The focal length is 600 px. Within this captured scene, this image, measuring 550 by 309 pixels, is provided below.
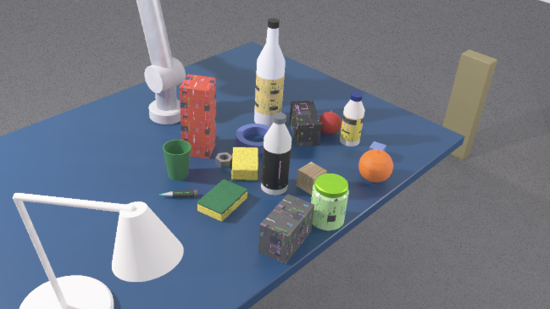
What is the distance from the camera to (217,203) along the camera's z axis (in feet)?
4.445

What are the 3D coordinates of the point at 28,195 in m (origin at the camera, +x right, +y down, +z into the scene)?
(-0.396, 0.065, 0.964)

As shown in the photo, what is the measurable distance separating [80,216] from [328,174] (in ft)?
1.827

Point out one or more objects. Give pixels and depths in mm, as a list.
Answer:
- sponge (245, 164): 1467 mm
- bottle (269, 77): 1598 mm
- cup (177, 158): 1412 mm

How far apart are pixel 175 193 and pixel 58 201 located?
18.70 inches

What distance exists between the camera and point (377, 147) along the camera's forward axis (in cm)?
157.0

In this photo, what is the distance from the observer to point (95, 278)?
116.4 cm

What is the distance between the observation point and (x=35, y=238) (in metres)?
1.017

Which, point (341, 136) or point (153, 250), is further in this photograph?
point (341, 136)

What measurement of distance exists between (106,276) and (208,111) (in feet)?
1.558

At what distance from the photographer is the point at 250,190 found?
1444mm

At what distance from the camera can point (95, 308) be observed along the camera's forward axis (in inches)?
43.23

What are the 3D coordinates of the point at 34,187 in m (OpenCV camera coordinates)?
(-0.563, 0.077, 1.405)

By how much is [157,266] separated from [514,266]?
6.667 feet

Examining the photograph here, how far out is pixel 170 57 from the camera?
160.2 centimetres

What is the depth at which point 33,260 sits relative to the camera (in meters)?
1.213

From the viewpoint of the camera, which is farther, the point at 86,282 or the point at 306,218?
the point at 306,218
